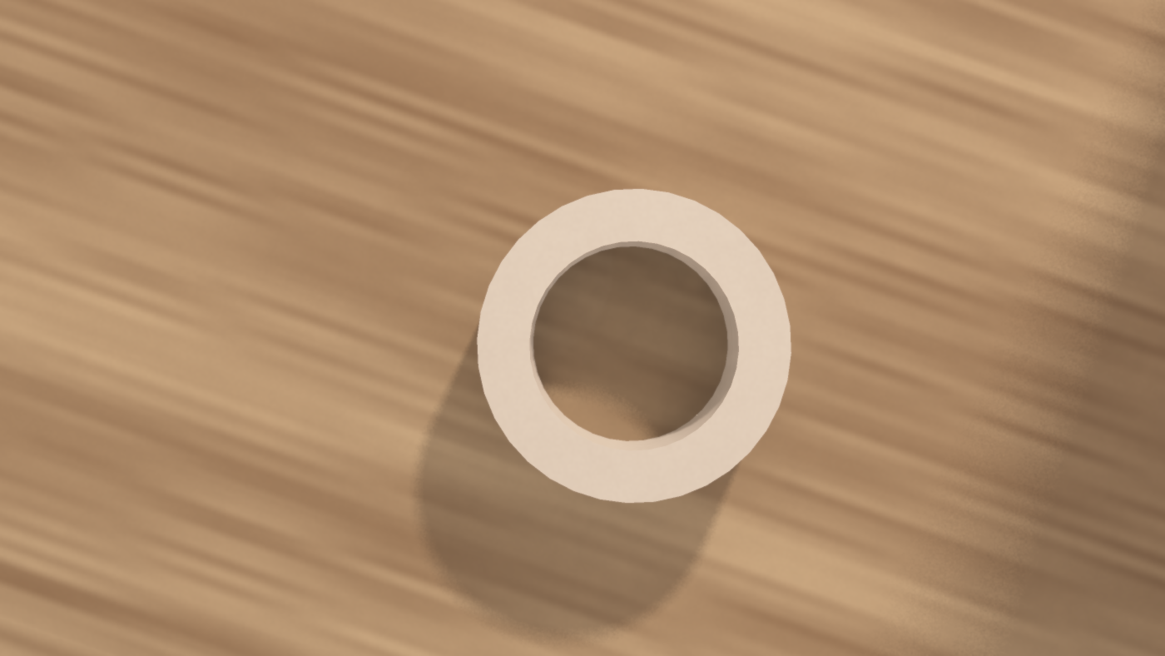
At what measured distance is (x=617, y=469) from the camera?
250 millimetres

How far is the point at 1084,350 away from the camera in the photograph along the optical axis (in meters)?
0.269

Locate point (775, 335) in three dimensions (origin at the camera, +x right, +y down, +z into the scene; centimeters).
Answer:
(3.0, 0.1, 25.0)

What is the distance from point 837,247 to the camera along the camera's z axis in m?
0.269

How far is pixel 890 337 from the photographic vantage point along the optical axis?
0.882ft

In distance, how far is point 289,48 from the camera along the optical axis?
268 millimetres

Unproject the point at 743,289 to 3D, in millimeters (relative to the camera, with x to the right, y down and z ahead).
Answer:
(25, -6, 250)

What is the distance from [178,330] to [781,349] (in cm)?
9.9

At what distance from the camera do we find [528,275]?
0.819 feet

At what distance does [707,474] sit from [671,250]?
35 millimetres

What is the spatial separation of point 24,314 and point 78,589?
0.046m

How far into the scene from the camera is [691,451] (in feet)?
0.820

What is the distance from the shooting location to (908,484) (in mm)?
269

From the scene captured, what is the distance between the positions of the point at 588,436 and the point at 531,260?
0.098 feet

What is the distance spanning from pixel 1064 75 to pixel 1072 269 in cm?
3.2

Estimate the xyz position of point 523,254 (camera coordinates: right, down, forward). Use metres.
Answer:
(-0.009, -0.011, 0.250)

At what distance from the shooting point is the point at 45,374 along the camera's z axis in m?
0.269
